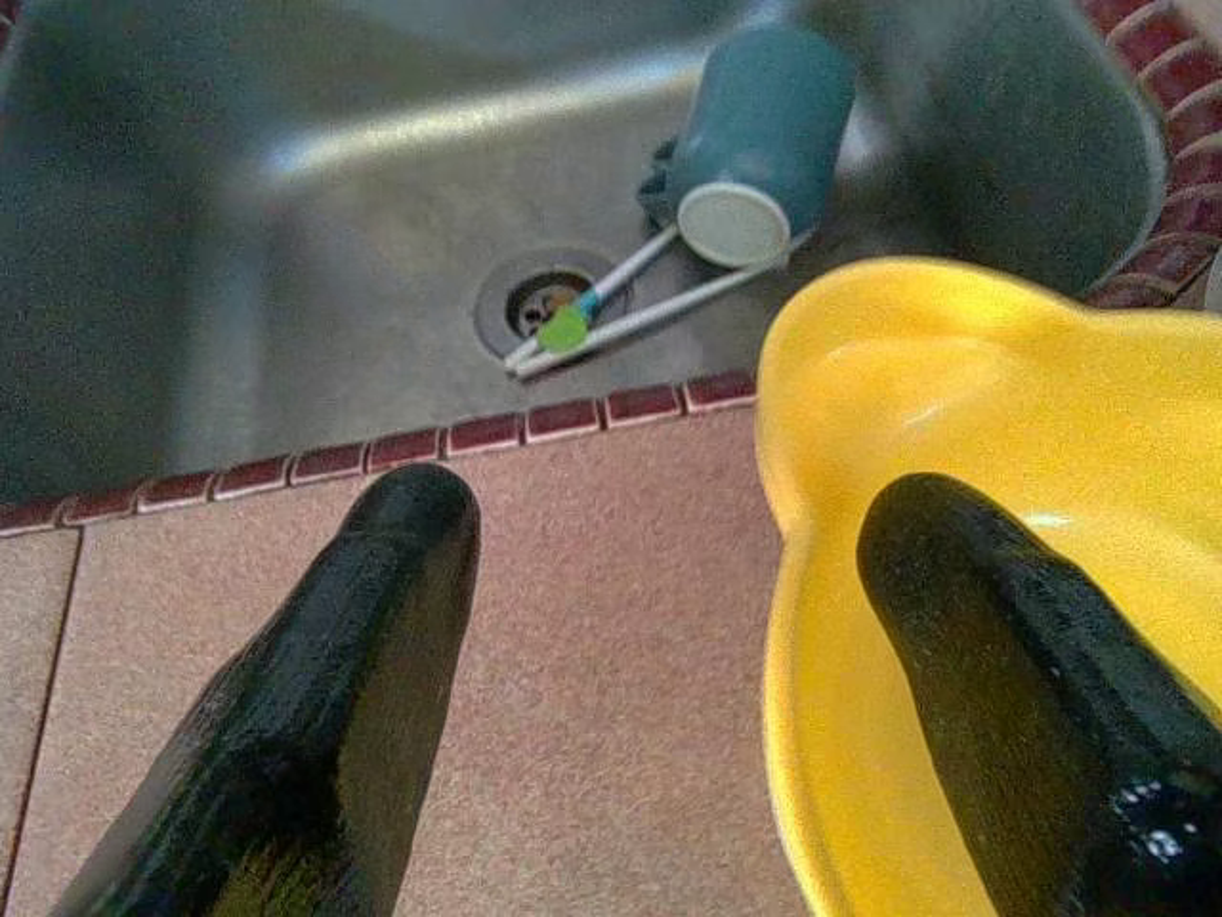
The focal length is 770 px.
Q: The drain @ (531, 285) length?
A: 2.8 inches
Q: farther from camera: the drain @ (531, 285) or the blue mug @ (745, 176)?
A: The drain
